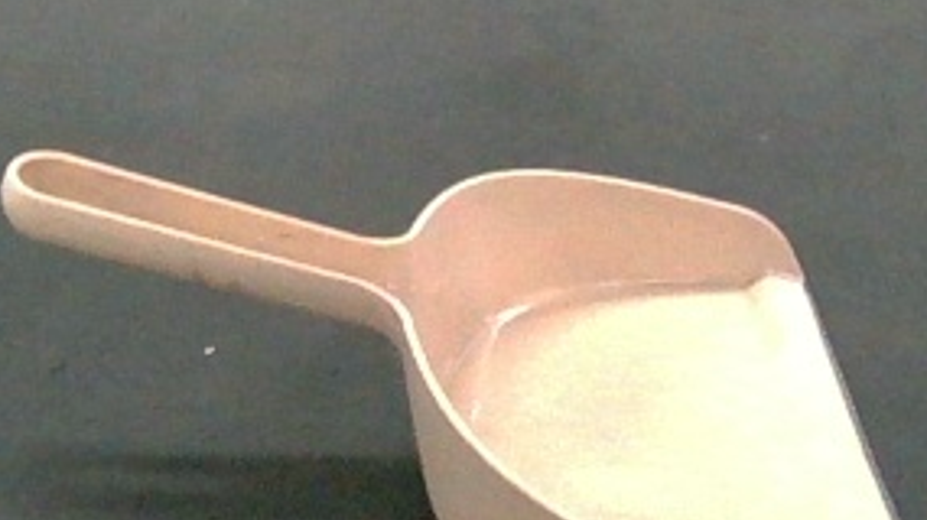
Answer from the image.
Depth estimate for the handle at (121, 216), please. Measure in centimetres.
Roughly 37.7 centimetres.
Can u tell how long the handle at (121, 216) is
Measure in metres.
It's 0.119 metres long.
